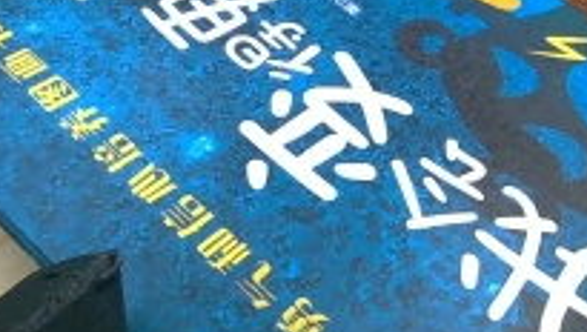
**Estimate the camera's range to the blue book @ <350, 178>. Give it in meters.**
0.125

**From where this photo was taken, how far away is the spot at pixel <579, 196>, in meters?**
0.132

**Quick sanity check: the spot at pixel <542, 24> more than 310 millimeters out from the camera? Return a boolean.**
false

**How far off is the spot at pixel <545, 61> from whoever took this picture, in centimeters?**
16.9

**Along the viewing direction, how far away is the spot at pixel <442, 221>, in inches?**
4.7

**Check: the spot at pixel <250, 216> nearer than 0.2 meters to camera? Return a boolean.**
true

